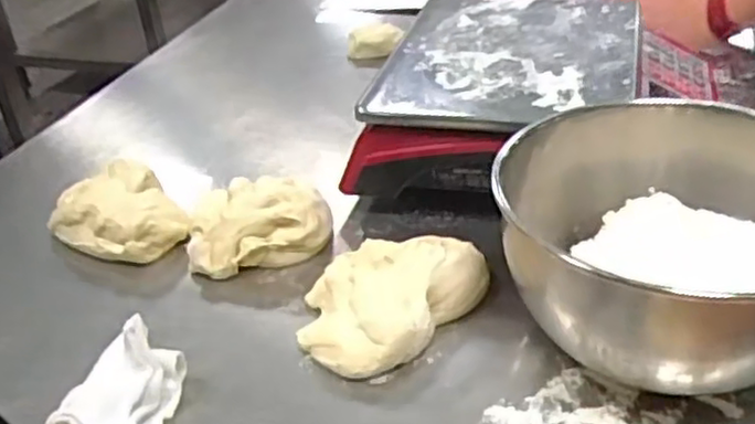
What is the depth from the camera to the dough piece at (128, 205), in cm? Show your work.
Opposite edges: (58, 240), (153, 172)
Physical size across the line of sight ≈ 10.5 cm
Apparent size = √((153 - 58)² + (240 - 172)²) = 117 px
Focal length ≈ 770 px
Depth = focal length × physical size / apparent size = 770 × 10.5 / 117 = 69.1 cm
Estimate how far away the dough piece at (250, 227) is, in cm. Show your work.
Opposite edges: (186, 245), (332, 215)
Physical size across the line of sight ≈ 12.9 cm
Apparent size = √((332 - 186)² + (245 - 215)²) = 149 px
Depth = focal length × physical size / apparent size = 770 × 12.9 / 149 = 66.7 cm
